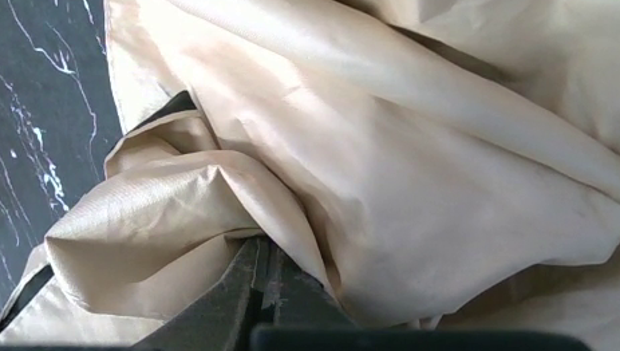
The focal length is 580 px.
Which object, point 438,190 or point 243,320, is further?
point 438,190

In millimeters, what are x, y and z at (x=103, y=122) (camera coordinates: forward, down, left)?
(207, -19, 74)

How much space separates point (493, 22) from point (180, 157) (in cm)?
7.7

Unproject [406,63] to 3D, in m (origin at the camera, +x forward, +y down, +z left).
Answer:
(0.104, -0.020, -0.017)

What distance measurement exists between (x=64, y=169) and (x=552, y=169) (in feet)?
0.669

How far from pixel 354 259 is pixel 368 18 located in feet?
0.159

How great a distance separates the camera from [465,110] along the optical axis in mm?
100

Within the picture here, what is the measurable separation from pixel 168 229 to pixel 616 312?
9.5cm

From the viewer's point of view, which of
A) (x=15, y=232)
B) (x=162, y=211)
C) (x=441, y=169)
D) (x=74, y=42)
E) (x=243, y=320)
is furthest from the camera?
(x=15, y=232)

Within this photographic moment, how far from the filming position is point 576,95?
100 mm

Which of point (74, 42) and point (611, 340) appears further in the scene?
point (74, 42)

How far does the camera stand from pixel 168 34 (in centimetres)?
14.1

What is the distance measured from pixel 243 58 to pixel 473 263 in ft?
0.213

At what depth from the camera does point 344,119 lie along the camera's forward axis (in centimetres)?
11.6

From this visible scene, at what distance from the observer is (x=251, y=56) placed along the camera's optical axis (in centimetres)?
12.7

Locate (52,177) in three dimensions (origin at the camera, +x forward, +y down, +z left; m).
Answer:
(0.255, 0.001, 0.114)

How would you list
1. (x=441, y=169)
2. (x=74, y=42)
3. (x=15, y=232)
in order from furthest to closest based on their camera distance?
1. (x=15, y=232)
2. (x=74, y=42)
3. (x=441, y=169)

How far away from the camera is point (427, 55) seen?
0.341 ft

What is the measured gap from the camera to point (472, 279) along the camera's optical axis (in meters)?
0.112

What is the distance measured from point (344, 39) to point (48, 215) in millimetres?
217

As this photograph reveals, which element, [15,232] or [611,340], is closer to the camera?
[611,340]

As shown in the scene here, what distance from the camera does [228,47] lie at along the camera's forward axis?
13.0 centimetres

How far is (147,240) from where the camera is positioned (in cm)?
13.9
